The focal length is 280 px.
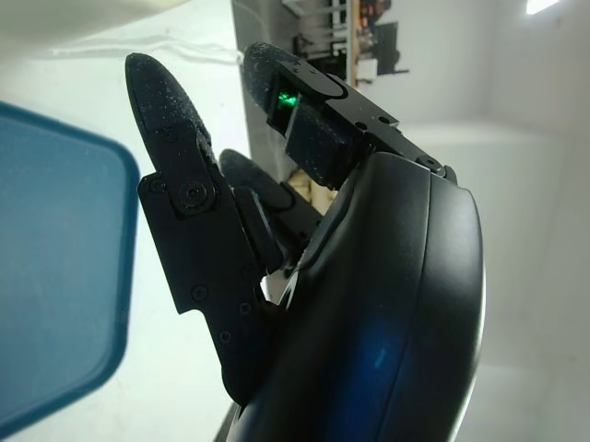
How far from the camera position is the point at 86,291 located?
0.25 meters

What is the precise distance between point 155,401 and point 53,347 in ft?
0.57

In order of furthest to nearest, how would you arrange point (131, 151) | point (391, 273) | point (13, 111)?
point (131, 151)
point (13, 111)
point (391, 273)

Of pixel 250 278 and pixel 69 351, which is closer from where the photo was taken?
pixel 250 278

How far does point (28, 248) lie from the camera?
209 mm

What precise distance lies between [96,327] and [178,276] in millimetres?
262

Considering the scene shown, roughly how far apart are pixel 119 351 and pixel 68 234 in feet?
0.45

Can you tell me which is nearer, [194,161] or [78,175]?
[194,161]

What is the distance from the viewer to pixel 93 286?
0.852 feet

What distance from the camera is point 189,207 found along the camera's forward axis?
0.07 metres

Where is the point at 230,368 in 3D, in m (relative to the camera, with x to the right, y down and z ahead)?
(-0.014, 0.037, 0.069)

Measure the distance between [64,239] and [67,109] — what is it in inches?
4.40

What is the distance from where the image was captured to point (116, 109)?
28.0cm

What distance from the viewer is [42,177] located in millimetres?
218

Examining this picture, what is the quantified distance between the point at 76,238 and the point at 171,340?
0.19 m

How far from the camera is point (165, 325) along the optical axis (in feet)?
1.16

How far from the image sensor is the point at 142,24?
295 mm

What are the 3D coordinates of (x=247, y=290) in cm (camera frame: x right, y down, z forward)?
(-1.0, 1.9, 7.2)

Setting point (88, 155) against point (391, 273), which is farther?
point (88, 155)

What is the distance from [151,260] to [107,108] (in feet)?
0.55

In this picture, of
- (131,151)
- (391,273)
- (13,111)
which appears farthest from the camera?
(131,151)

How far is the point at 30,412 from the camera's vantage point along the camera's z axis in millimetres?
211

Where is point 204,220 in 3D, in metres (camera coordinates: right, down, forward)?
(-0.022, 0.001, 0.075)
